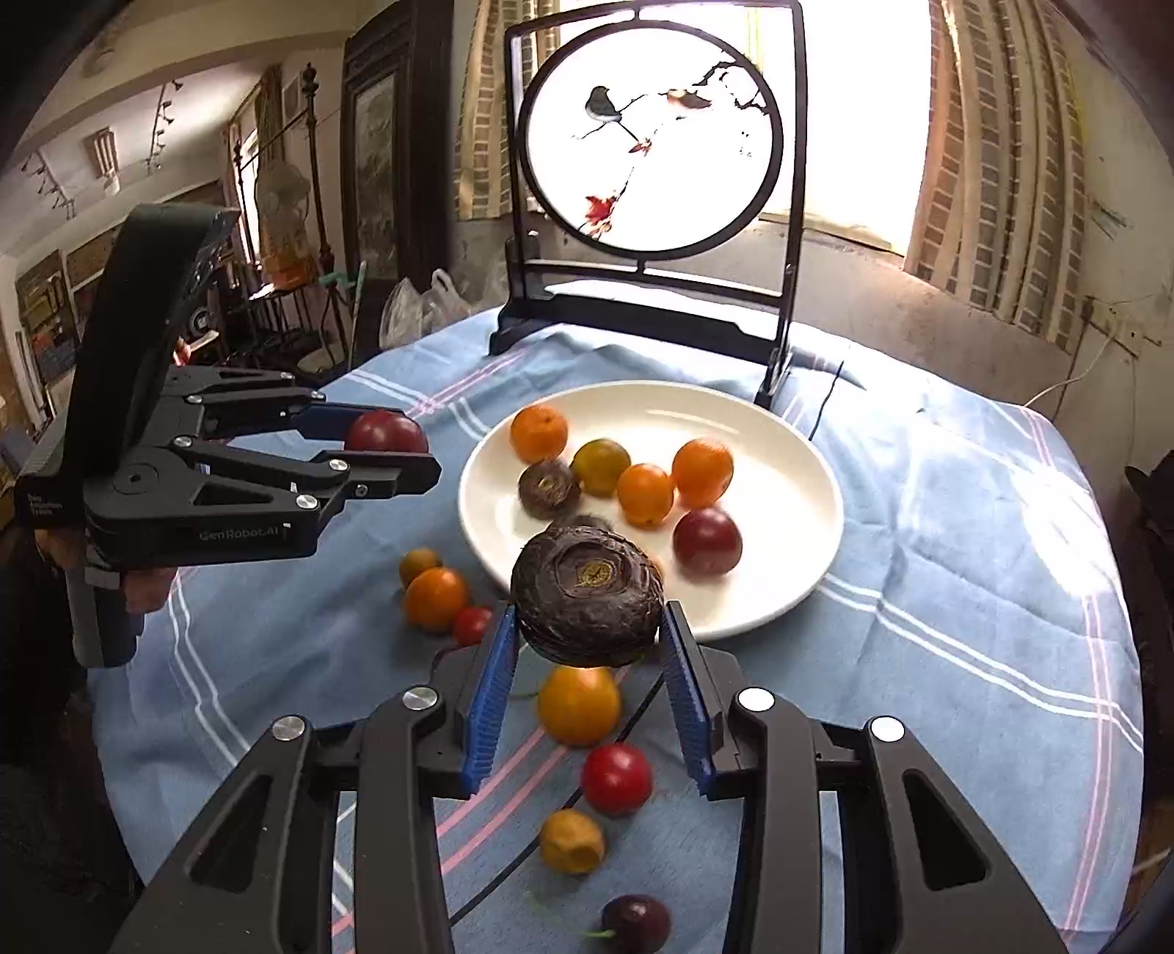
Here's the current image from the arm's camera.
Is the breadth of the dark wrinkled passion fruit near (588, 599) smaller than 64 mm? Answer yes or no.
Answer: yes
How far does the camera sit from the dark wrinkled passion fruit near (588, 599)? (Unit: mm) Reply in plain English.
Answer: That's 117 mm.
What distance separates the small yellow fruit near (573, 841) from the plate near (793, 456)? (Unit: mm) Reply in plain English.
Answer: Just about 292 mm.
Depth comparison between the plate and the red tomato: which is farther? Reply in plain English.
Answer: The plate is further away.
